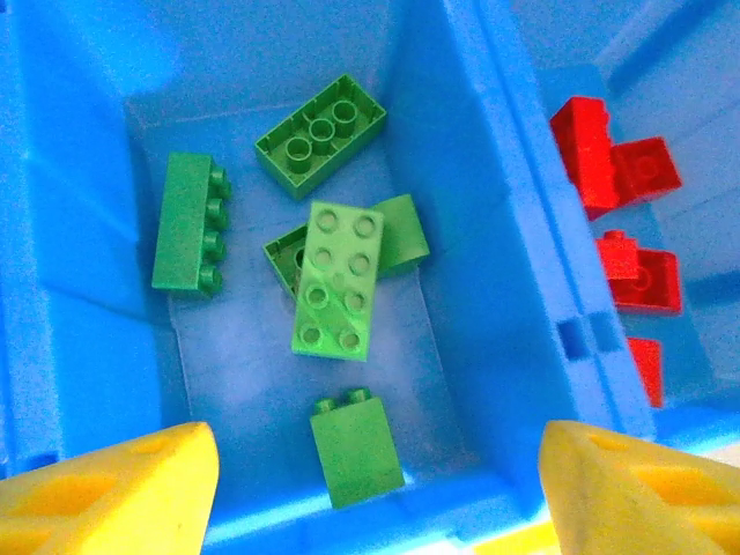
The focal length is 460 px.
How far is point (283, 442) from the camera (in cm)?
21.4
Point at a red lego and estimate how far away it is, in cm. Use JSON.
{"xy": [579, 124], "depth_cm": 24.4}
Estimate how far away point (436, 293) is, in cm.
21.9
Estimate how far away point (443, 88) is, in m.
0.169
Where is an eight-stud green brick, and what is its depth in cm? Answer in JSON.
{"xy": [193, 219], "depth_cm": 20.3}
